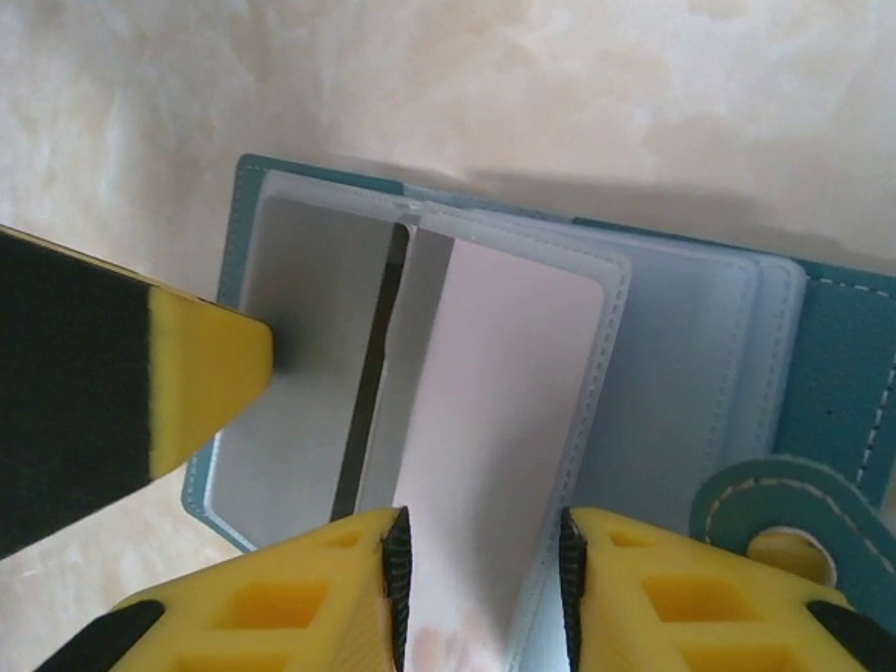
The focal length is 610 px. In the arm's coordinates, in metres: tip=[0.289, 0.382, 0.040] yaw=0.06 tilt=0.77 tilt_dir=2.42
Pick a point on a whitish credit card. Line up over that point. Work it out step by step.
Whitish credit card: pixel (498, 411)
Spot straight below the gripper: (526, 518)
Error right in the picture ≈ -0.006 m
Error up in the picture ≈ 0.017 m
Picture right, in the arm's axes = (cos(yaw), sin(yaw)) = (cos(0.06), sin(0.06)) = (0.998, 0.060)
Picture up, in the arm's axes = (-sin(yaw), cos(yaw)) = (-0.060, 0.998)
Move = error right * picture right + error up * picture up = -0.006 * (0.998, 0.060) + 0.017 * (-0.060, 0.998) = (-0.007, 0.017) m
Target = tip + move = (0.289, 0.382) + (-0.007, 0.017) = (0.282, 0.399) m
Distance to move = sqrt((-0.007)^2 + 0.017^2) = 0.018 m
Lined up before the move (within 0.02 m)? 0.018 < 0.02, so yes
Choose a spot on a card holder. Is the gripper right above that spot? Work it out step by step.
Card holder: pixel (861, 349)
Spot straight below the gripper: (526, 518)
Error right in the picture ≈ 0.049 m
Error up in the picture ≈ 0.028 m
Picture right, in the arm's axes = (cos(yaw), sin(yaw)) = (cos(0.06), sin(0.06)) = (0.998, 0.060)
Picture up, in the arm's axes = (-sin(yaw), cos(yaw)) = (-0.060, 0.998)
Move = error right * picture right + error up * picture up = 0.049 * (0.998, 0.060) + 0.028 * (-0.060, 0.998) = (0.047, 0.031) m
Target = tip + move = (0.289, 0.382) + (0.047, 0.031) = (0.336, 0.413) m
Distance to move = sqrt(0.047^2 + 0.031^2) = 0.056 m
Lined up (within 0.02 m)? 0.056 >= 0.02, so no
